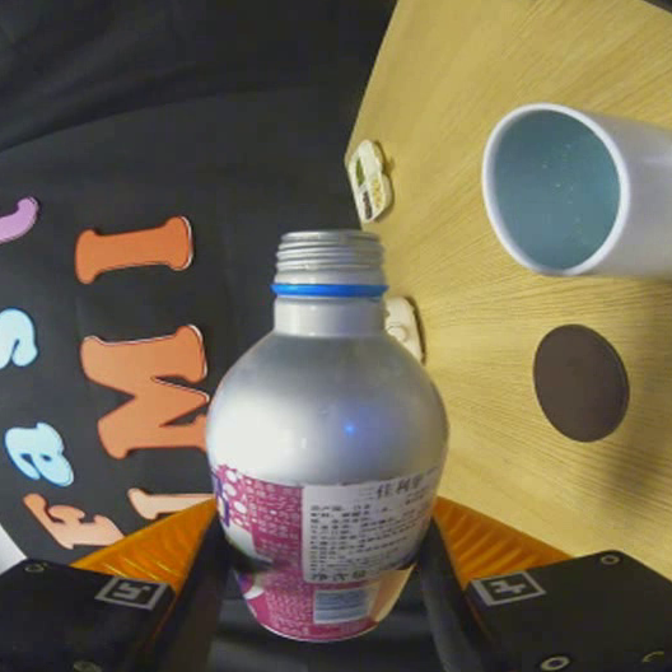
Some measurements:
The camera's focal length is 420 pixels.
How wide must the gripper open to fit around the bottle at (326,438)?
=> 5.7 cm.
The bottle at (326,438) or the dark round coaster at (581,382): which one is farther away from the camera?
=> The dark round coaster.
